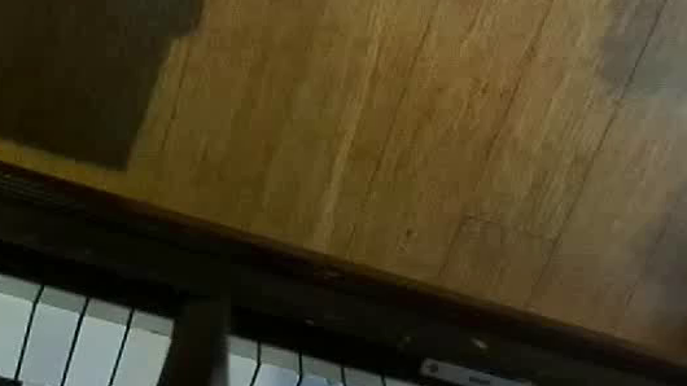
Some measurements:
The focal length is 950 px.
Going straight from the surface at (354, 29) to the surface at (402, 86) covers 0.10 metres.
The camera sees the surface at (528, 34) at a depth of 1.23 metres.
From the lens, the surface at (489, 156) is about 1.28 metres away.
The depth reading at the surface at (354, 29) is 1.21 metres.
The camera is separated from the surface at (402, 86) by 1.24 metres.
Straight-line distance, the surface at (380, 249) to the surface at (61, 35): 0.51 metres.
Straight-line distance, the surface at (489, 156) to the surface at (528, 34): 0.17 metres.
